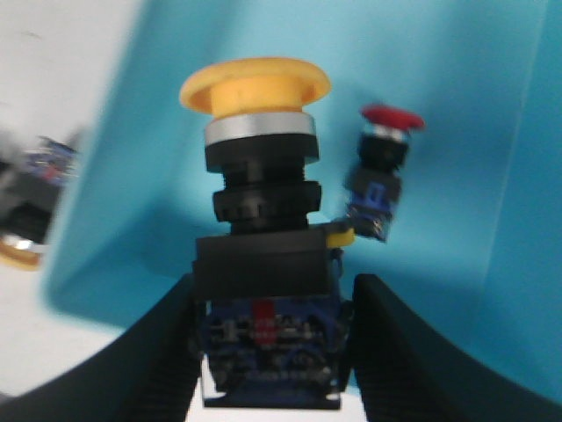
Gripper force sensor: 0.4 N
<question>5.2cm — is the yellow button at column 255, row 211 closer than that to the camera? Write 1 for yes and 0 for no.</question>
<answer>0</answer>
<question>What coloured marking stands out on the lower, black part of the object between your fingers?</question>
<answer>There is a small red patch in the middle of the black part.</answer>
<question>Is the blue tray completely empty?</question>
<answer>No, there is an object with a red top lying in it.</answer>
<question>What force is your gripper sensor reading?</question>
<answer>My gripper force sensor reads 0.4 N.</answer>
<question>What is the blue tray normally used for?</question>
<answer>Holding or sorting items</answer>
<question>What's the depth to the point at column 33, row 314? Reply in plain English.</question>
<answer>The depth is 28.4cm.</answer>
